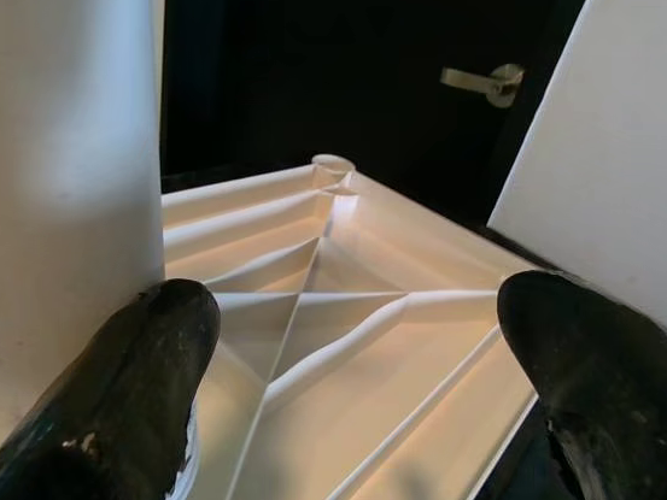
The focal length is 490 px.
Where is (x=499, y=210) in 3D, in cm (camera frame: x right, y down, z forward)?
(23.3, -5.6, 68.4)

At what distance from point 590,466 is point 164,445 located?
0.06 metres

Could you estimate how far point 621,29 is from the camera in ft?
1.85

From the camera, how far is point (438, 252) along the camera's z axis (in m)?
0.49

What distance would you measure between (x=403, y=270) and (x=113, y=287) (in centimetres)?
38.9

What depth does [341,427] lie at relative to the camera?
0.29 metres

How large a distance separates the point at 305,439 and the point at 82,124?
23.7 cm

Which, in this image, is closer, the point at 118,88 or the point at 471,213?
the point at 118,88

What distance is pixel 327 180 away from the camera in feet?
1.87

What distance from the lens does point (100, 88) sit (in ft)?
0.24

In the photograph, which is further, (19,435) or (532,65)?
(532,65)

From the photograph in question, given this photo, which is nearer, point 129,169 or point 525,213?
point 129,169

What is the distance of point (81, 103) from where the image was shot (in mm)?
70

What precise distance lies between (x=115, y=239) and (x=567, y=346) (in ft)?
0.25

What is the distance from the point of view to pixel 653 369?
2.58 inches

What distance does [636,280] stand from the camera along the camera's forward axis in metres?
0.58

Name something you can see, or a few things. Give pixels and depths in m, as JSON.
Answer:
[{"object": "leg", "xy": [45, 186], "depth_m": 0.072}]

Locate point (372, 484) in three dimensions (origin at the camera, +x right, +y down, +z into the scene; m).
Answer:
(0.020, 0.121, 0.250)
